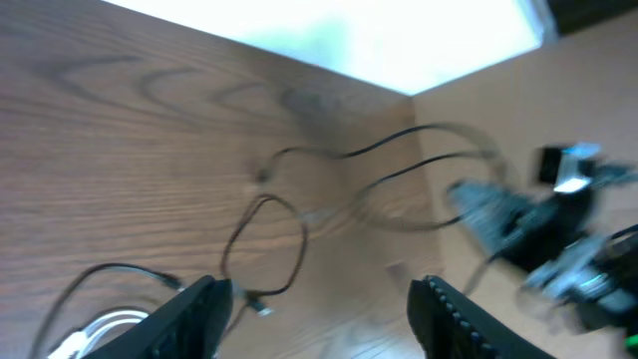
The extra depth of pixel column 603, row 86 over pixel column 94, row 317 is 0.38 metres.
As the crow flies, pixel column 487, row 269 to pixel column 10, row 102 is 1.02 metres.
The nearer to the camera, of pixel column 487, row 269 and pixel column 126, row 260, is pixel column 126, row 260.
From where the picture was taken, pixel column 10, row 102 is about 0.32 metres away.
Between pixel column 35, row 125 and pixel column 138, row 186, the one more in the foreground is pixel column 35, row 125.
The distance separating pixel column 35, row 125 and pixel column 94, row 317 is roughly 0.21 metres.
